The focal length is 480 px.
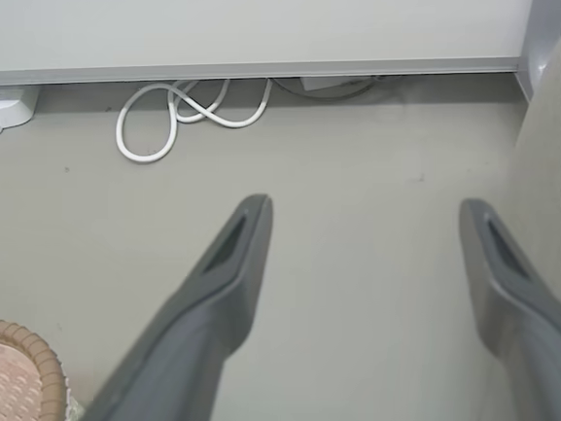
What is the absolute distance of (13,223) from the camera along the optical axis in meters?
0.584

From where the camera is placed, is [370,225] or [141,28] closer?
[370,225]

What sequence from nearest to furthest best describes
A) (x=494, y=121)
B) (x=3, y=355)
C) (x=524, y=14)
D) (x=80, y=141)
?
(x=3, y=355)
(x=524, y=14)
(x=494, y=121)
(x=80, y=141)

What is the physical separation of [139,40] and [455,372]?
50.0 cm

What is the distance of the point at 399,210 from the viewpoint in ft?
1.650

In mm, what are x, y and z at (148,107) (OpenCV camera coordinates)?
(-179, -143, 690)

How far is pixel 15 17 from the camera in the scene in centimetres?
58.7

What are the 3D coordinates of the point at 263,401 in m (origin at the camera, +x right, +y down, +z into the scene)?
(-0.012, 0.155, 0.402)

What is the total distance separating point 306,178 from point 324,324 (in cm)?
18.6

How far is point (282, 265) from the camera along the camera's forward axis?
19.02 inches

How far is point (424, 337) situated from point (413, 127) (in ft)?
0.933

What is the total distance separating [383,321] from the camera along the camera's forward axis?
42.5cm

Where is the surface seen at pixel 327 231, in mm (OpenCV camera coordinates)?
(49, 22, 501)

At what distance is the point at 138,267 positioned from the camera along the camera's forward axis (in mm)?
513

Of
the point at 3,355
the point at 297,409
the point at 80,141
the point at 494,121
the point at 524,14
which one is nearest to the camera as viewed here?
the point at 3,355

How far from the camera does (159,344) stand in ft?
0.249

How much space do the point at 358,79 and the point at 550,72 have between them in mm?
425

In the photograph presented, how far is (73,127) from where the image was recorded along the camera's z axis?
68.6 centimetres

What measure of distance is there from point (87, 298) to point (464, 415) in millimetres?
363

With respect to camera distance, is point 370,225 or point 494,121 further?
point 494,121

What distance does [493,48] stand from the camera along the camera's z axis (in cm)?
51.6

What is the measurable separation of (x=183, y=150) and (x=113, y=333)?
0.245 m

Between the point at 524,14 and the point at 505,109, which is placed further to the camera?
the point at 505,109
